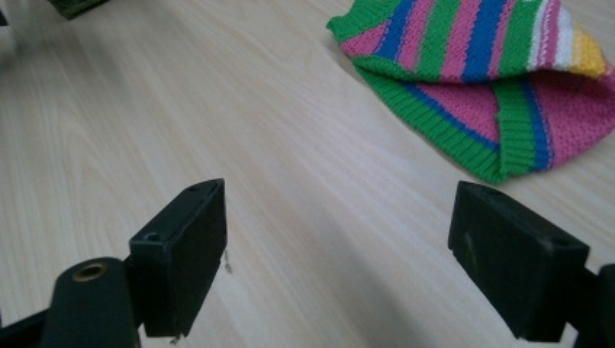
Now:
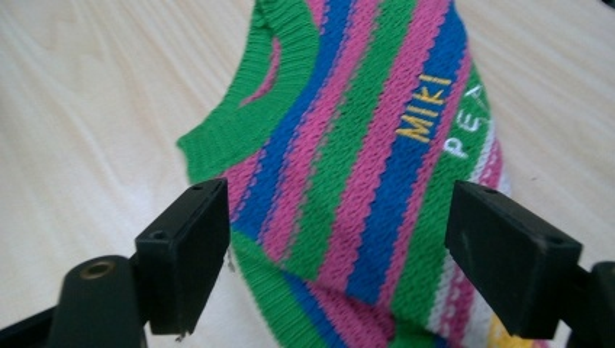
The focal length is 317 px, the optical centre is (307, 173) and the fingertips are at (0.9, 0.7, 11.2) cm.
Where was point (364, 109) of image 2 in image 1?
out of view
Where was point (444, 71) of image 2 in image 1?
out of view
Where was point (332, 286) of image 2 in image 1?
[452, 74]
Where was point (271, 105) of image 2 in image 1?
out of view
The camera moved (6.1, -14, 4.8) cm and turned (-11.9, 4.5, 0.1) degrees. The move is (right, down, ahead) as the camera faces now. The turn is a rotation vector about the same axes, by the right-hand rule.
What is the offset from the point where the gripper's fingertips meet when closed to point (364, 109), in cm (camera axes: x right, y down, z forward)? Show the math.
In image 1: out of view, so can't triangulate
Depth by eye ≈ 14.1 cm
Right of the camera = (x - centre x) · depth / focal length = (364 - 307) · 14.1 / 317 = 2.5 cm
Down from the camera = (y - centre y) · depth / focal length = (109 - 173) · 14.1 / 317 = -2.8 cm
From the fingertips = (right, down, depth) - fingertips = (2.5, -2.8, 14.1) - (0.9, 0.7, 11.2) = (1.6, -3.5, 2.9) cm
Would the fingertips close on that exact spot? no
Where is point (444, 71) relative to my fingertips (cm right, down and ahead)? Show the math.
In image 1: out of view, so can't triangulate
Depth by eye ≈ 13.9 cm
Right of the camera = (x - centre x) · depth / focal length = (444 - 307) · 13.9 / 317 = 6.0 cm
Down from the camera = (y - centre y) · depth / focal length = (71 - 173) · 13.9 / 317 = -4.5 cm
From the fingertips = (right, down, depth) - fingertips = (6.0, -4.5, 13.9) - (0.9, 0.7, 11.2) = (5.1, -5.2, 2.7) cm
Would the fingertips close on that exact spot? no
